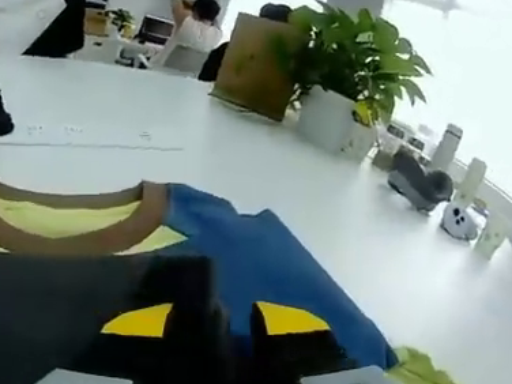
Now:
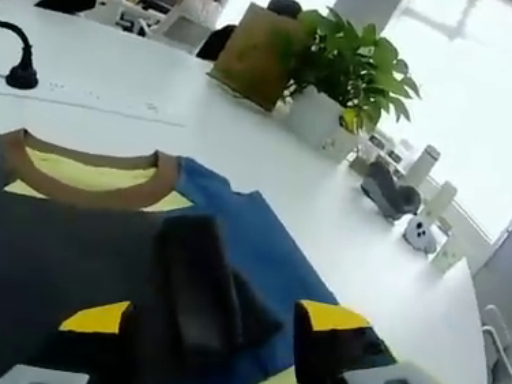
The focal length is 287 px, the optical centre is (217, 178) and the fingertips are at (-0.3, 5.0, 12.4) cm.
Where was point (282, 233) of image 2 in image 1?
[299, 252]
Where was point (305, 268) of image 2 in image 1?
[327, 286]
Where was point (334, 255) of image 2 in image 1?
[367, 264]
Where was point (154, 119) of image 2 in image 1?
[146, 146]
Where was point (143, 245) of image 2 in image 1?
[123, 295]
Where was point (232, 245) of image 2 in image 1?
[234, 279]
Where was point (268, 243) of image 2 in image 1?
[283, 265]
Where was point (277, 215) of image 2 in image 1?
[292, 233]
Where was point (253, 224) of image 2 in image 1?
[264, 247]
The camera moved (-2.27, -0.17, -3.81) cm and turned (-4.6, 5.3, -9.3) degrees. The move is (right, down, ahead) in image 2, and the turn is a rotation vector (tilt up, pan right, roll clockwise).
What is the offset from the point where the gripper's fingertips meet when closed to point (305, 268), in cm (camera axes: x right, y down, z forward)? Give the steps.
Match in image 1: (327, 286)
Lens distortion: too large to triangulate
Depth by eye ≈ 21.6 cm
Right of the camera ≈ 7.1 cm
Down from the camera ≈ 7.3 cm
Offset = (right, down, depth) - fingertips = (7.1, 7.3, 21.6) - (-0.3, 5.0, 12.4) = (7.4, 2.3, 9.2) cm
Between the fingers? no
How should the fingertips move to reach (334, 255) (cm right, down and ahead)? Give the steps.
Match in image 1: (367, 264)
Lens distortion: too large to triangulate
Depth by eye ≈ 28.1 cm
Right of the camera ≈ 12.4 cm
Down from the camera ≈ 8.2 cm
Offset = (right, down, depth) - fingertips = (12.4, 8.2, 28.1) - (-0.3, 5.0, 12.4) = (12.7, 3.2, 15.7) cm
Between the fingers? no
